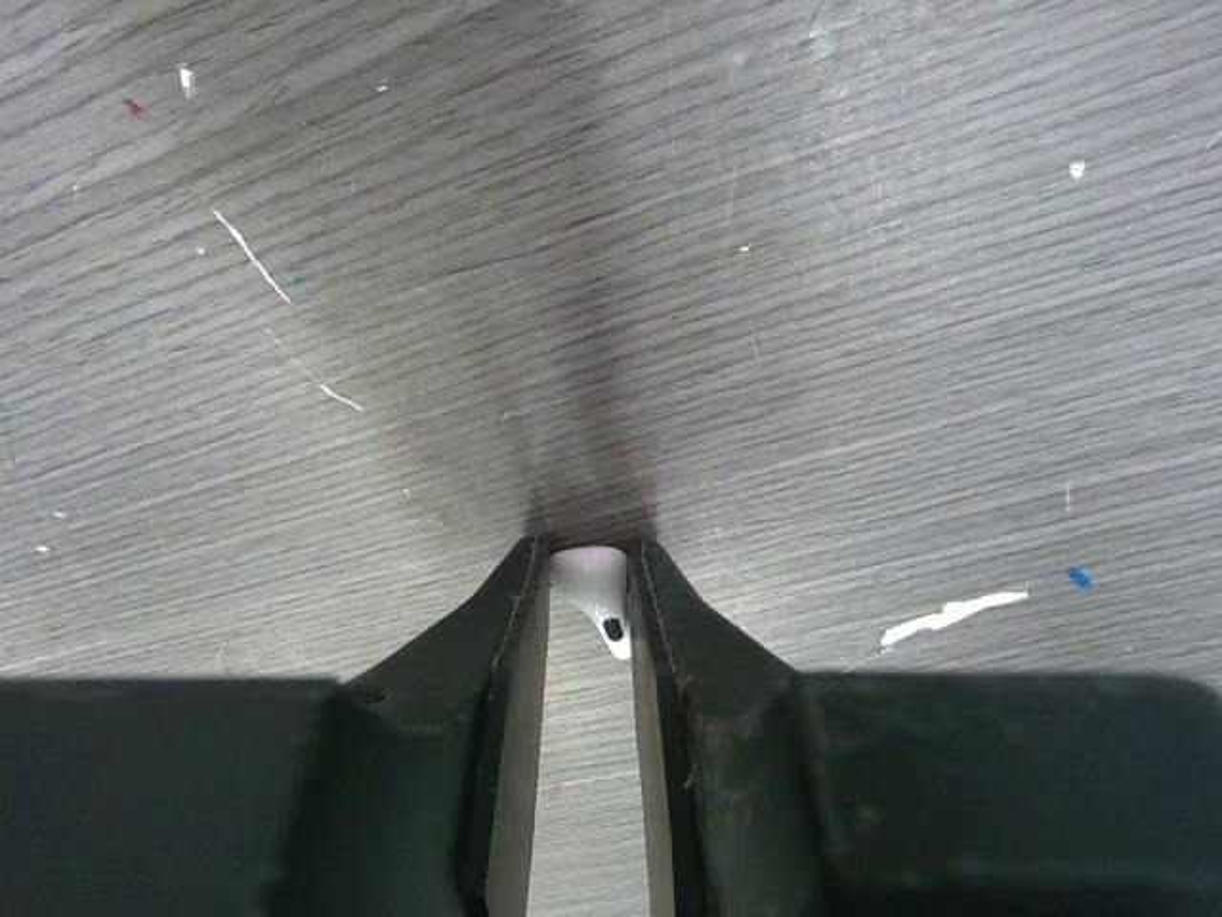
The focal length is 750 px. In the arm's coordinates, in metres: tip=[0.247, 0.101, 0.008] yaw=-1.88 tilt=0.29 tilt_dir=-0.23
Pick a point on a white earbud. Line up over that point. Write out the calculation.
White earbud: pixel (587, 574)
Where the gripper would land: (589, 556)
Error right in the picture ~ -0.001 m
Error up in the picture ~ 0.000 m
Picture right, in the arm's axes = (cos(yaw), sin(yaw)) = (cos(-1.88), sin(-1.88)) = (-0.304, -0.953)
Picture up, in the arm's axes = (-sin(yaw), cos(yaw)) = (0.953, -0.304)
Move = error right * picture right + error up * picture up = -0.001 * (-0.304, -0.953) + 0.000 * (0.953, -0.304) = (0.000, 0.001) m
Goal = tip + move = (0.247, 0.101) + (0.000, 0.001) = (0.247, 0.102) m
Distance to move = sqrt(0.000**2 + 0.001**2) = 0.001 m
Lined up to begin with (within 0.02 m)? 0.001 < 0.02, so yes
